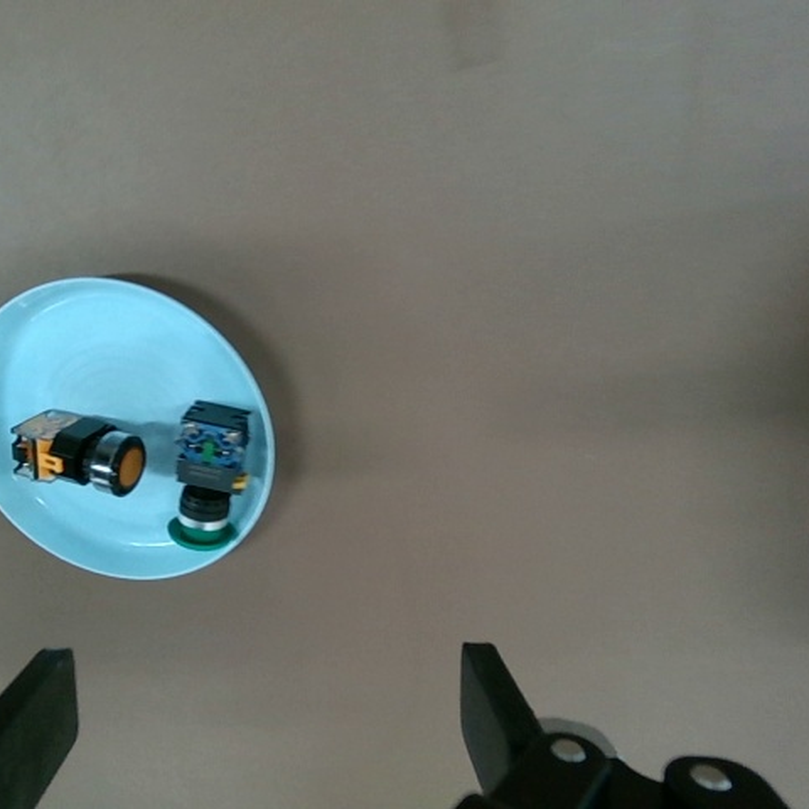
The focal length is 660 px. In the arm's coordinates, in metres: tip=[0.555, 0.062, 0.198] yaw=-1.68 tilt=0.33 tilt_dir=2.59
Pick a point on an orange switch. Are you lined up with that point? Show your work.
Orange switch: pixel (75, 454)
Going straight down, the gripper lands at: (349, 382)
Error right in the picture ≈ -0.143 m
Error up in the picture ≈ -0.030 m
Picture right, in the arm's axes = (cos(yaw), sin(yaw)) = (cos(-1.68), sin(-1.68)) = (-0.109, -0.994)
Picture up, in the arm's axes = (-sin(yaw), cos(yaw)) = (0.994, -0.109)
Move = error right · picture right + error up · picture up = -0.143 · (-0.109, -0.994) + (-0.030) · (0.994, -0.109) = (-0.014, 0.145) m
New position = tip + move = (0.555, 0.062) + (-0.014, 0.145) = (0.541, 0.207) m
Length of the move = √((-0.014)² + 0.145²) = 0.146 m
Lined up (within 0.02 m)? 0.146 ≥ 0.02, so no
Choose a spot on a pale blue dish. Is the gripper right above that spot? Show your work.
Pale blue dish: pixel (39, 363)
Going straight down, the gripper lands at: (349, 382)
Error right in the picture ≈ -0.179 m
Error up in the picture ≈ 0.008 m
Picture right, in the arm's axes = (cos(yaw), sin(yaw)) = (cos(-1.68), sin(-1.68)) = (-0.109, -0.994)
Picture up, in the arm's axes = (-sin(yaw), cos(yaw)) = (0.994, -0.109)
Move = error right · picture right + error up · picture up = -0.179 · (-0.109, -0.994) + 0.008 · (0.994, -0.109) = (0.027, 0.177) m
New position = tip + move = (0.555, 0.062) + (0.027, 0.177) = (0.582, 0.239) m
Length of the move = √(0.027² + 0.177²) = 0.179 m
Lined up (within 0.02 m)? 0.179 ≥ 0.02, so no
